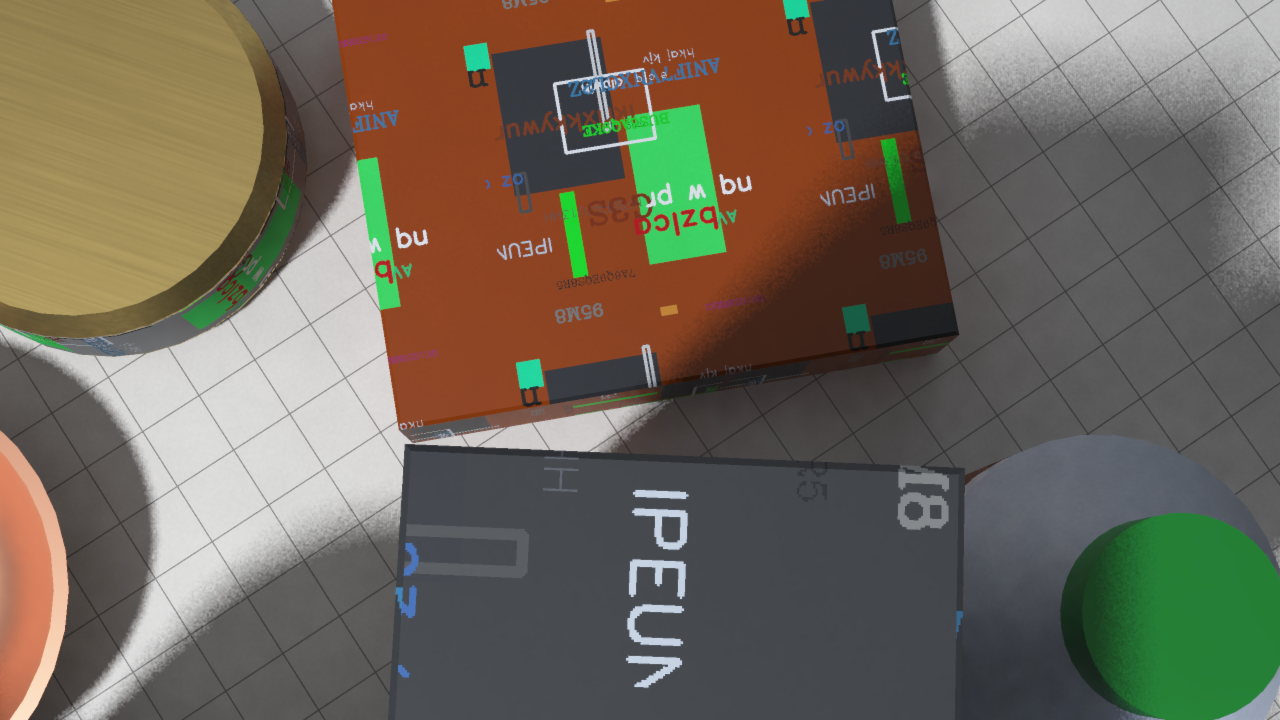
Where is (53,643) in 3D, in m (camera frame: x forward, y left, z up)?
(0.372, 0.119, -0.058)

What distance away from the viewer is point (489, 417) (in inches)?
15.18

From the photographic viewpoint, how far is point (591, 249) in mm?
386

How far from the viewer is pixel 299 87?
420 millimetres

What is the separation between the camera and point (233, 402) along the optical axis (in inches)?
16.10

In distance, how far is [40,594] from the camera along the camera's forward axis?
0.389m

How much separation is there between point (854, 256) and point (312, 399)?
12.4 centimetres

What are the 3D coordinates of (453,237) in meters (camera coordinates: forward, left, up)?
(0.385, 0.039, 0.026)

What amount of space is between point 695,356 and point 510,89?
0.228 feet

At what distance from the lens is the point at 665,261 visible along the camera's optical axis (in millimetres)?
385

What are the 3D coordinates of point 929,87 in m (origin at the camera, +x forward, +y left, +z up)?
(0.422, -0.067, 0.063)

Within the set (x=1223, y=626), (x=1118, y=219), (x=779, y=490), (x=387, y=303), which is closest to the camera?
(x=779, y=490)

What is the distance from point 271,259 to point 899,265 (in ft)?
0.448

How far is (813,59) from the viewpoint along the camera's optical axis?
0.392 metres

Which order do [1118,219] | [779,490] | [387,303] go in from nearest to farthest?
[779,490], [387,303], [1118,219]

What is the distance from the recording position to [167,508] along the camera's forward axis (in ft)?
1.330

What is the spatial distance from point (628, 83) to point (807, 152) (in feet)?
0.134

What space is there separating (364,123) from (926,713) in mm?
237

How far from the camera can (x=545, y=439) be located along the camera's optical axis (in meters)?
0.409

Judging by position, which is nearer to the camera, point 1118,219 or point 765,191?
point 765,191

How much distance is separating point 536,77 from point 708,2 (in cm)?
4.0

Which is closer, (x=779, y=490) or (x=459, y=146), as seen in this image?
(x=779, y=490)
